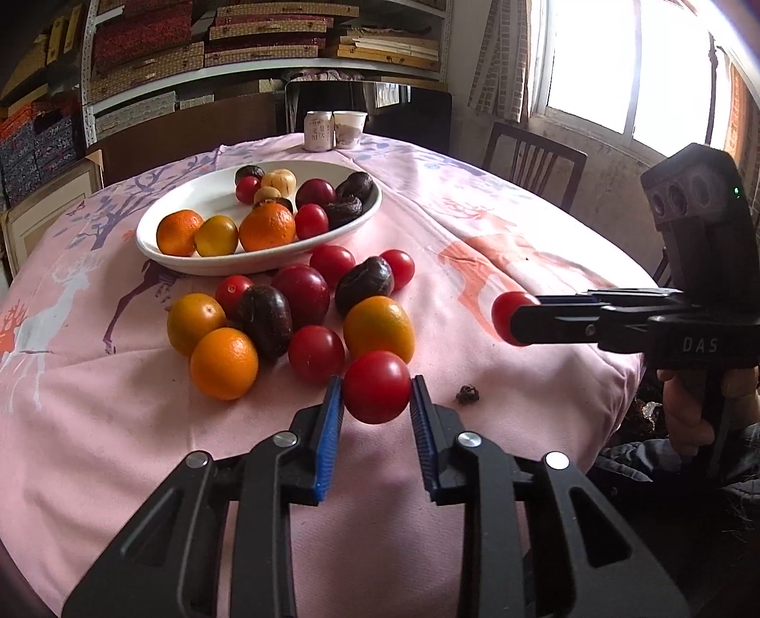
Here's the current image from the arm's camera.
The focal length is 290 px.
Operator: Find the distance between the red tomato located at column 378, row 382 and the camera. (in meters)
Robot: Its depth is about 0.110 metres.
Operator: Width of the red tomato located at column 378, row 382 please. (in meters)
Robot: I'd put it at 0.027 metres.
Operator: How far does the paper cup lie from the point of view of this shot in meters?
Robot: That's 0.526 metres.
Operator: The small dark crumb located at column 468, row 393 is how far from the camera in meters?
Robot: 0.140 metres, roughly.
